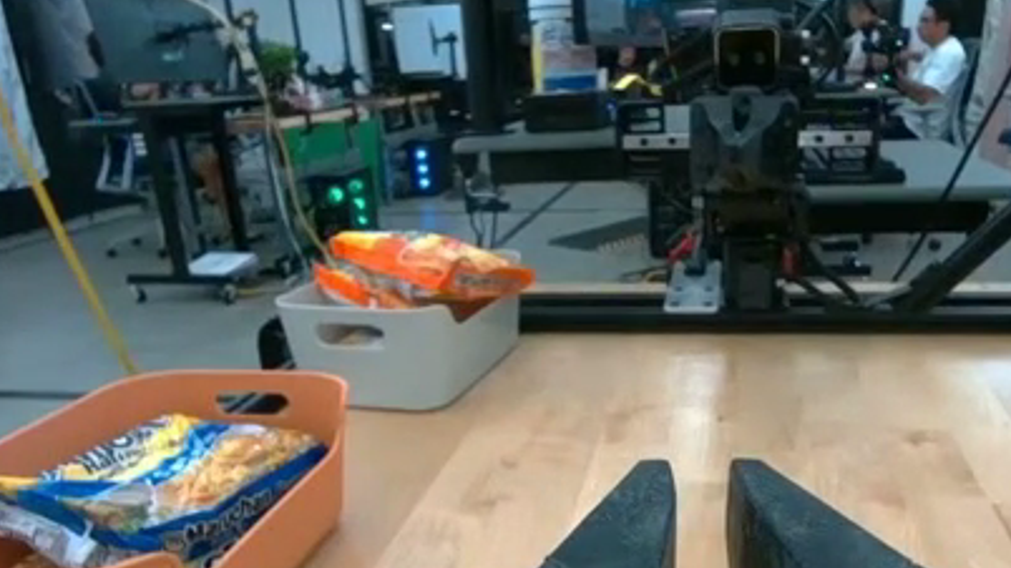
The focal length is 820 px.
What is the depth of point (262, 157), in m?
4.782
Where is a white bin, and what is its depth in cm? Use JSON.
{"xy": [416, 358], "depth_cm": 59.2}
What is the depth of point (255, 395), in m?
0.472
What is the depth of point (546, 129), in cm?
119.2
